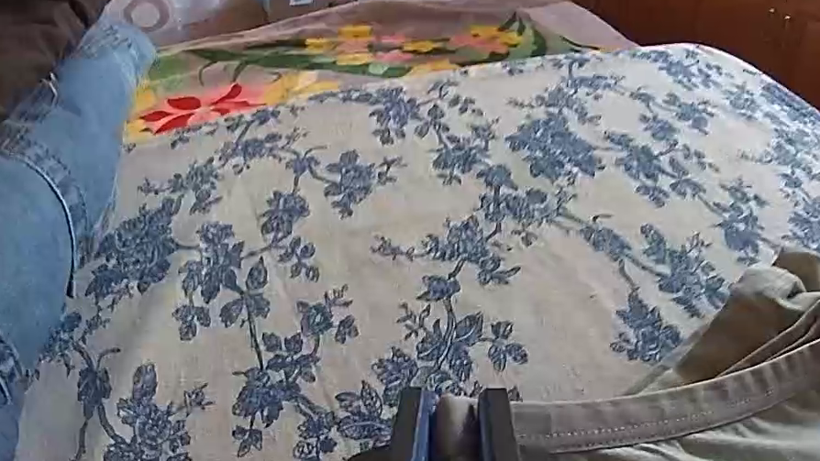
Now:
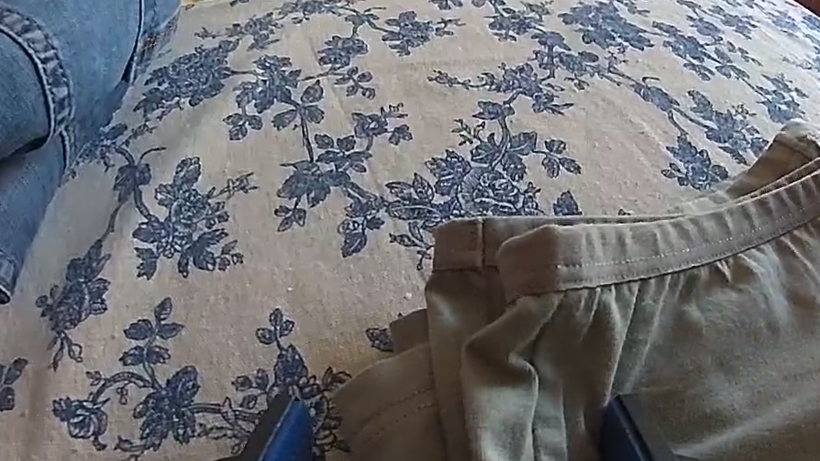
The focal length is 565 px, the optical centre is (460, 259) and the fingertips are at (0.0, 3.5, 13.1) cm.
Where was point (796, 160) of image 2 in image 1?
[757, 324]
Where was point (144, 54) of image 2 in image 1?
[84, 258]
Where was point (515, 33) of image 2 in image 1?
[459, 172]
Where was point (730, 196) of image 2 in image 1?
[682, 378]
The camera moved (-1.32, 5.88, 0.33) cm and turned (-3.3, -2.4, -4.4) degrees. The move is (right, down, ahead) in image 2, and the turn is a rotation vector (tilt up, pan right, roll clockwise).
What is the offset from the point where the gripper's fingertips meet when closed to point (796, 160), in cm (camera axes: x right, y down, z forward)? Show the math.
Same point in image 1: (757, 324)
Lens distortion: too large to triangulate
Depth by eye ~ 17.8 cm
Right of the camera ~ 12.3 cm
Down from the camera ~ -3.6 cm
From the fingertips = (right, down, depth) - fingertips = (12.3, -3.6, 17.8) - (0.0, 3.5, 13.1) = (12.3, -7.1, 4.7) cm
Between the fingers? no
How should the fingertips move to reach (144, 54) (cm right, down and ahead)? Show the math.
Same point in image 1: (84, 258)
Lens distortion: too large to triangulate
Depth by eye ~ 18.8 cm
Right of the camera ~ -12.6 cm
Down from the camera ~ -8.1 cm
From the fingertips = (right, down, depth) - fingertips = (-12.6, -8.1, 18.8) - (0.0, 3.5, 13.1) = (-12.6, -11.6, 5.7) cm
Between the fingers? no
